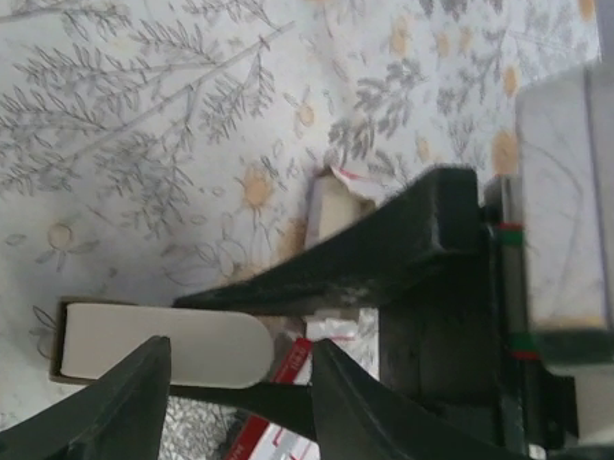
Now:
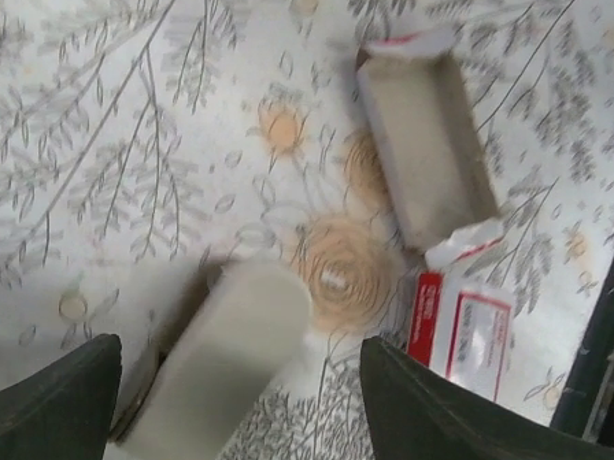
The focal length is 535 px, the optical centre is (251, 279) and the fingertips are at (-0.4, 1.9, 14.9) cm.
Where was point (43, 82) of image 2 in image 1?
[121, 60]
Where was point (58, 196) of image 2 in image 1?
[91, 146]
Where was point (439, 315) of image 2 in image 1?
[301, 371]
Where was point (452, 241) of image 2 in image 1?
[324, 325]
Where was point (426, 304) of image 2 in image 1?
[296, 359]
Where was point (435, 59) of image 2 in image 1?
[363, 199]
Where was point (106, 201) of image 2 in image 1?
[121, 171]
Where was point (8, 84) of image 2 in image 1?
[97, 46]
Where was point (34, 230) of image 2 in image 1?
[61, 162]
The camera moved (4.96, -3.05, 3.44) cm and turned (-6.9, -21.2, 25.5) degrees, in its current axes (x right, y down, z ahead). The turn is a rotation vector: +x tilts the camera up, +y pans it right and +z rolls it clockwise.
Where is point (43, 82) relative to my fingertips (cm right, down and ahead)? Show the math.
Match in image 1: (121, 60)
Lens distortion: small
Corrected for the turn = (121, 60) rotated by (6.9, 21.2, -25.5) degrees = (218, 32)
Shift in x = 218 - 43 = 175 px
Pixels from centre = 218 - 251 = -33 px
Depth = (focal length × move right - pixels from centre × move ahead) / shift = (535 × 4.96 - (-33) × 3.44) / 175 = (2653.6 - (-113.52)) / 175 = 2767.12 / 175 = 15.8 cm
Right of the camera = (x - centre x) × depth / focal length = (43 - 251) × 15.8 / 535 = -6.1 cm
Down from the camera = (y - centre y) × depth / focal length = (82 - 279) × 15.8 / 535 = -5.8 cm
From the fingertips = (right, down, depth) - fingertips = (-6.1, -5.8, 15.8) - (-0.4, 1.9, 14.9) = (-5.7, -7.7, 0.9) cm
Between the fingers? no
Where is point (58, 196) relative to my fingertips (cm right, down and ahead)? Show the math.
Match in image 1: (91, 146)
Lens distortion: small
Corrected for the turn = (91, 146) rotated by (6.9, 21.2, -25.5) degrees = (232, 125)
Shift in x = 232 - 58 = 174 px
Pixels from centre = 232 - 251 = -19 px
Depth = (focal length × move right - pixels from centre × move ahead) / shift = (535 × 4.96 - (-19) × 3.44) / 174 = (2653.6 - (-65.36)) / 174 = 2718.96 / 174 = 15.6 cm
Right of the camera = (x - centre x) × depth / focal length = (58 - 251) × 15.6 / 535 = -5.6 cm
Down from the camera = (y - centre y) × depth / focal length = (196 - 279) × 15.6 / 535 = -2.4 cm
From the fingertips = (right, down, depth) - fingertips = (-5.6, -2.4, 15.6) - (-0.4, 1.9, 14.9) = (-5.2, -4.3, 0.7) cm
Between the fingers? no
